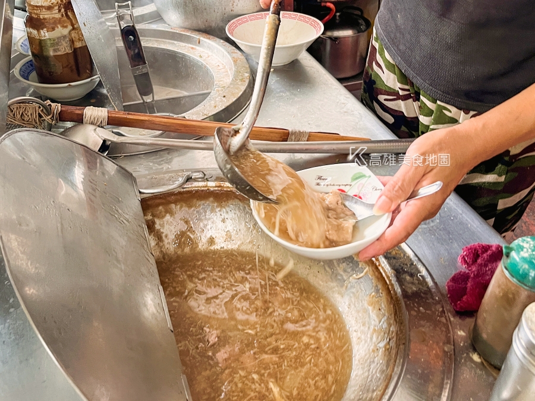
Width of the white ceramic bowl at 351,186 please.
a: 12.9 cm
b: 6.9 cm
a
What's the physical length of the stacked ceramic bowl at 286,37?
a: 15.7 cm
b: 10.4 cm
a
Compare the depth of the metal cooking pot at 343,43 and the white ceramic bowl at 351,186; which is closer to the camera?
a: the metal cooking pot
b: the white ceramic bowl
b
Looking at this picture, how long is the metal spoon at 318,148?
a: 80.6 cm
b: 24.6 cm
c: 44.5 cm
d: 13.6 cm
c
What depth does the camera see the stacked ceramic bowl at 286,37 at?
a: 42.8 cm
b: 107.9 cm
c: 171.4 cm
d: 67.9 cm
b
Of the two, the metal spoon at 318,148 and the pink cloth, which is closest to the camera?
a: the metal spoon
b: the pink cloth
b
